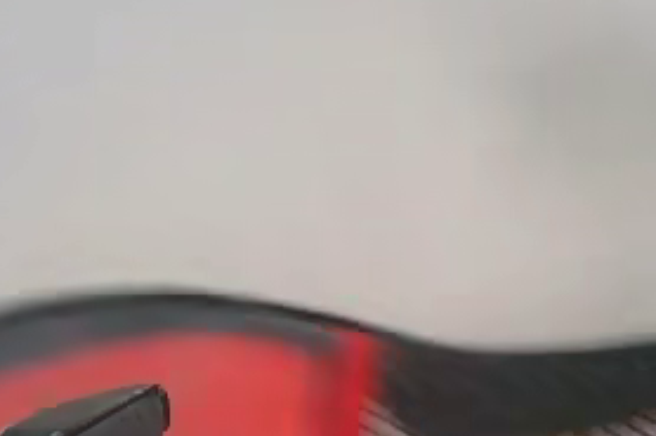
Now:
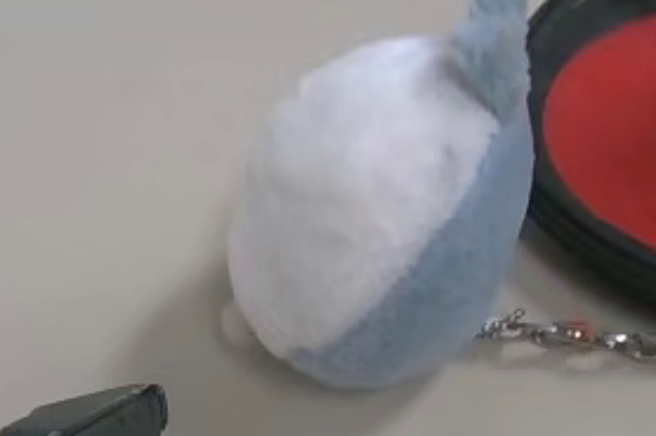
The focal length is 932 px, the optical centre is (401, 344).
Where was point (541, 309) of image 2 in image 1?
out of view
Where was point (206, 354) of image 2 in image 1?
out of view
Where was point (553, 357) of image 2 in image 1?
out of view
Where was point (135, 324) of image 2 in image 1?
out of view
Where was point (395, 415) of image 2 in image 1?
out of view
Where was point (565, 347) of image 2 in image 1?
out of view
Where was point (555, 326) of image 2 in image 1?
out of view
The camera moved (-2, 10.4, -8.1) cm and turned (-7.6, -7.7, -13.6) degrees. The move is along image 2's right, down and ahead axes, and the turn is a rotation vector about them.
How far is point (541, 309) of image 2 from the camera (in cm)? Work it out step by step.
Match in image 1: out of view, so can't triangulate
Estimated depth ≈ 25.0 cm
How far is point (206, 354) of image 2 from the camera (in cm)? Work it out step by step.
Match in image 1: out of view, so can't triangulate
Estimated depth ≈ 25.5 cm
